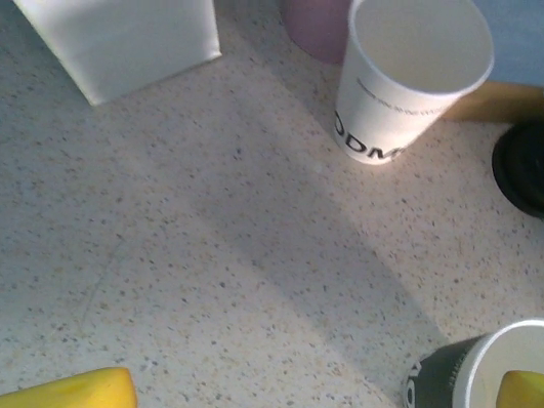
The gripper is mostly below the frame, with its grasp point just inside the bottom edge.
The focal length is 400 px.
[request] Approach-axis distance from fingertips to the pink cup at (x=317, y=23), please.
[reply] It's 289 mm.
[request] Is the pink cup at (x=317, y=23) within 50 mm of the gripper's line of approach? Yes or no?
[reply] no
